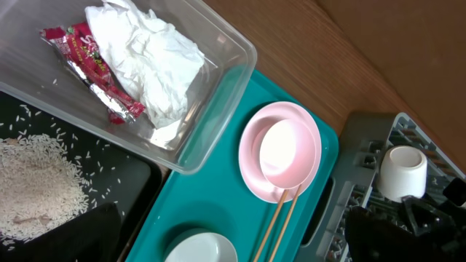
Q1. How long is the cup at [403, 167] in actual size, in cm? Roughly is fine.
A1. 11 cm

